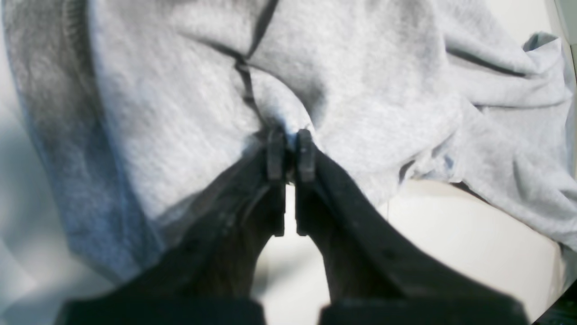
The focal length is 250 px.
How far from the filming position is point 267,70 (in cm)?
12.3

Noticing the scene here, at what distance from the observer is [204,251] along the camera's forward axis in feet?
0.197

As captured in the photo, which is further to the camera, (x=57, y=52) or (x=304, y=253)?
(x=304, y=253)

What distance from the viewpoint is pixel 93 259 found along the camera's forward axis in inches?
3.91

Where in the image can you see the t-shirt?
[171,99]

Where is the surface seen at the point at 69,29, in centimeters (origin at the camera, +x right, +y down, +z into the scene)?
(-8.7, -5.3, 9.3)

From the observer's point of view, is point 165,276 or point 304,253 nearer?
point 165,276

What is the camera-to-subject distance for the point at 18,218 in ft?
0.315

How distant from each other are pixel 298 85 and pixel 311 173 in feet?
0.196

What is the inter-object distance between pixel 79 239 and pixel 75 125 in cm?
4.6

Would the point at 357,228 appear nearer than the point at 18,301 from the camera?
Yes

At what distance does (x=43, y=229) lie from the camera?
9.8 centimetres

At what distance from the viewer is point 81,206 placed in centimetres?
9.7

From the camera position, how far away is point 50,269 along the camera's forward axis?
99mm

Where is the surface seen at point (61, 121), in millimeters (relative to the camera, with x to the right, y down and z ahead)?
(-92, -17, 96)

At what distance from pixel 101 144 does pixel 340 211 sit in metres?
0.100

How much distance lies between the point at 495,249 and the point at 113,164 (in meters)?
0.322

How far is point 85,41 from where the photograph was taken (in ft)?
0.309
